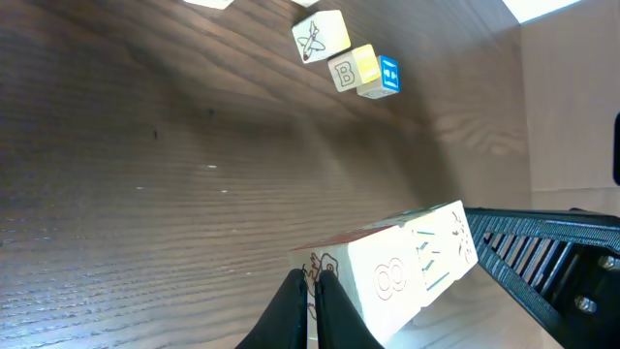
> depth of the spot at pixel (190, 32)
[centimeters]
19.5
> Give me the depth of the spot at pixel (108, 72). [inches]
6.4
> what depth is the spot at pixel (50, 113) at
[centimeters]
14.6
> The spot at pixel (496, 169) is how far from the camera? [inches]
22.8
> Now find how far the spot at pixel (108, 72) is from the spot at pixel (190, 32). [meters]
0.056
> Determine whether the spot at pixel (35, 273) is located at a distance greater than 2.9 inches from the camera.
yes
